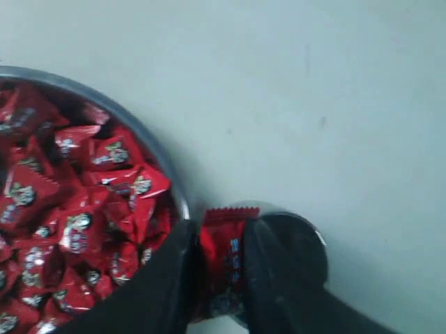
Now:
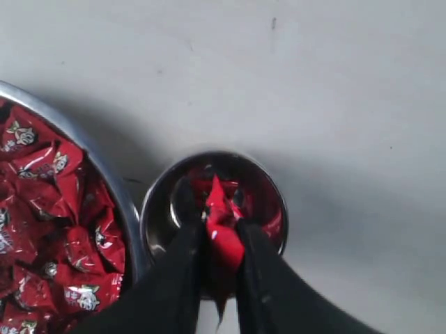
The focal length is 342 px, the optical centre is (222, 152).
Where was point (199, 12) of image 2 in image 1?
[270, 98]
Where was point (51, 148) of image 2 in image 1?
[134, 171]
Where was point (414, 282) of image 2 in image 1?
out of view
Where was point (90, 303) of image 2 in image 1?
hidden
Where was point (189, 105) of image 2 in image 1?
[244, 166]
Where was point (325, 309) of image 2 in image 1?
on the gripper
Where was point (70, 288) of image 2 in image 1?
hidden
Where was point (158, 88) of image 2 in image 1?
[224, 145]
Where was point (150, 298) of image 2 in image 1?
on the gripper
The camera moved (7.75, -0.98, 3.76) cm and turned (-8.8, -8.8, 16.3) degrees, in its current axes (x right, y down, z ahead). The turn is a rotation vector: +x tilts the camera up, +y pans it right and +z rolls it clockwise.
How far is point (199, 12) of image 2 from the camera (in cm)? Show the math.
In image 1: (270, 98)
Lens distortion: small
With the camera's turn undone = (270, 98) rotated by (8.8, 8.8, -16.3) degrees = (301, 20)
Parallax in x = 301 - 199 = 102 px
Pixels from centre = 301 - 222 = 79 px
Depth = (focal length * move right - pixels from centre * move ahead) / parallax = (342 * 7.75 - 79 * 3.76) / 102 = (2650.5 - 297.04) / 102 = 2353.46 / 102 = 23.1 cm
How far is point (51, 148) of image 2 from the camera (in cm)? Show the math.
In image 1: (134, 171)
Lens distortion: small
With the camera's turn undone = (134, 171) rotated by (8.8, 8.8, -16.3) degrees = (189, 135)
Parallax in x = 189 - 51 = 138 px
Pixels from centre = 189 - 222 = -33 px
Depth = (focal length * move right - pixels from centre * move ahead) / parallax = (342 * 7.75 - (-33) * 3.76) / 138 = (2650.5 - (-124.08)) / 138 = 2774.58 / 138 = 20.1 cm
